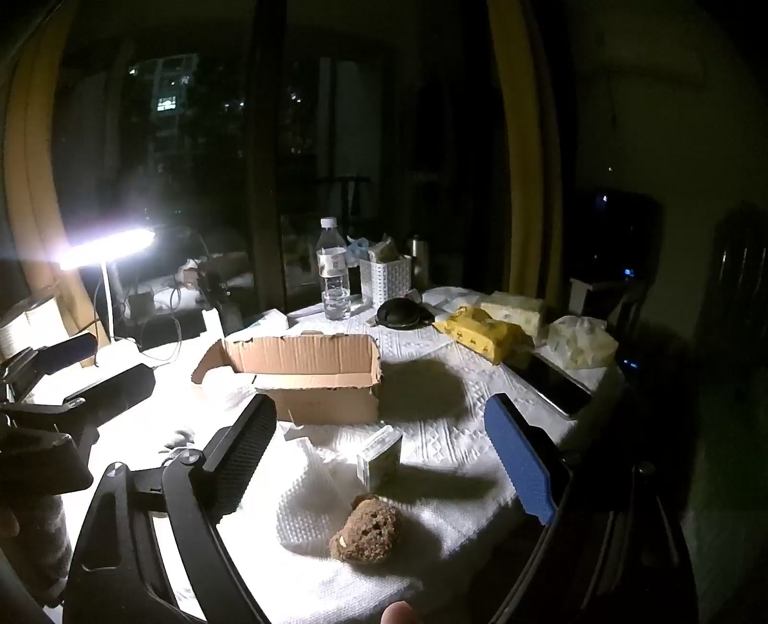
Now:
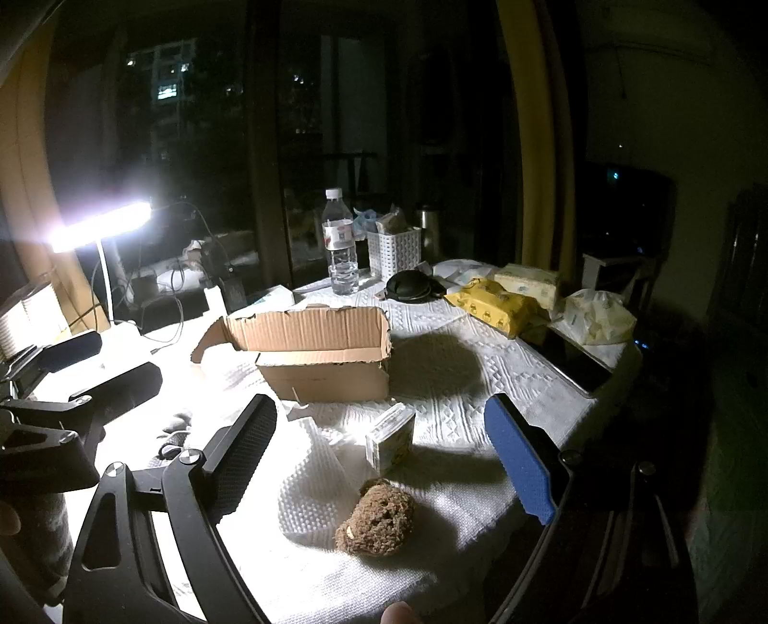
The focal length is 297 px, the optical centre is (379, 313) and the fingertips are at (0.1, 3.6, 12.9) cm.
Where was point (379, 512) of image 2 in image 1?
[369, 523]
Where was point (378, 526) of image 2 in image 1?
[369, 536]
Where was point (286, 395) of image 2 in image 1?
[283, 417]
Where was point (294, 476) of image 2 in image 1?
[291, 491]
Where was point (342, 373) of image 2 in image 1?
[335, 397]
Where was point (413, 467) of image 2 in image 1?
[400, 485]
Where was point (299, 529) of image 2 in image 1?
[295, 539]
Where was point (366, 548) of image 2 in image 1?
[358, 556]
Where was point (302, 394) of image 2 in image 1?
[297, 417]
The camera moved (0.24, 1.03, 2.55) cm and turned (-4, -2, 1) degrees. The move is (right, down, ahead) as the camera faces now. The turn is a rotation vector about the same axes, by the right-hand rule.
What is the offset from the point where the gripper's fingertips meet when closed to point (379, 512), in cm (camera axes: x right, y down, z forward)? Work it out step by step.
Match in image 1: (369, 523)
Lens distortion: too large to triangulate
Depth by eye ≈ 19.3 cm
Right of the camera ≈ -0.1 cm
Down from the camera ≈ 15.5 cm
From the fingertips = (right, down, depth) - fingertips = (-0.1, 15.5, 19.3) - (0.1, 3.6, 12.9) = (-0.2, 11.9, 6.4) cm
Between the fingers? no
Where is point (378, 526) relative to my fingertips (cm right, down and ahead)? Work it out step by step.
Match in image 1: (369, 536)
Lens distortion: too large to triangulate
Depth by eye ≈ 18.2 cm
Right of the camera ≈ -0.1 cm
Down from the camera ≈ 16.2 cm
From the fingertips = (right, down, depth) - fingertips = (-0.1, 16.2, 18.2) - (0.1, 3.6, 12.9) = (-0.2, 12.6, 5.3) cm
Between the fingers? no
